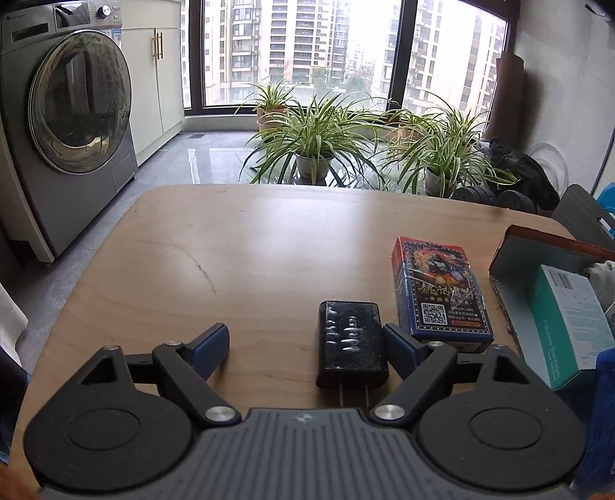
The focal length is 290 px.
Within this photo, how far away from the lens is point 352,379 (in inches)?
5.63

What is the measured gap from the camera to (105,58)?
0.599 m

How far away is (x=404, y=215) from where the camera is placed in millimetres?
304

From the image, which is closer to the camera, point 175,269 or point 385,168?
point 175,269

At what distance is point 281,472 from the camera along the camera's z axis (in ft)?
0.140

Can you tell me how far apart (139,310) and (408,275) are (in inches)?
7.95

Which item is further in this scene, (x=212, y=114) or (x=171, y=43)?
(x=212, y=114)

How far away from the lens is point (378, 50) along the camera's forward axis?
129.9 centimetres

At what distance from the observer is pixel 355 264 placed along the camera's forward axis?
24.2 centimetres

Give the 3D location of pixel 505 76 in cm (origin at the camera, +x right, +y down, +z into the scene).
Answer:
(109.4, -102.8, 103.7)

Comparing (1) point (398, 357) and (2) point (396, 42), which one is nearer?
(1) point (398, 357)

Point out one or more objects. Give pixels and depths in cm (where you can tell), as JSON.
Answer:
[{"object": "wooden table", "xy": [250, 250], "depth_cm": 24.7}, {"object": "sealed card box", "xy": [441, 296], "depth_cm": 18.5}, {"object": "black plug charger", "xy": [352, 346], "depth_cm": 15.1}, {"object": "washing machine", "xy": [73, 115]}]

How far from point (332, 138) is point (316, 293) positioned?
0.928m

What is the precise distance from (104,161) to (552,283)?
3.677ft

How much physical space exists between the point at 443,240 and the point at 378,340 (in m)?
0.174

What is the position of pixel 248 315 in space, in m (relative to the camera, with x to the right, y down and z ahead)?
(-0.041, 0.037, 0.197)

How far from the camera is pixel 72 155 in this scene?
0.608 meters

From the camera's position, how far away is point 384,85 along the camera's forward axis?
144.9cm
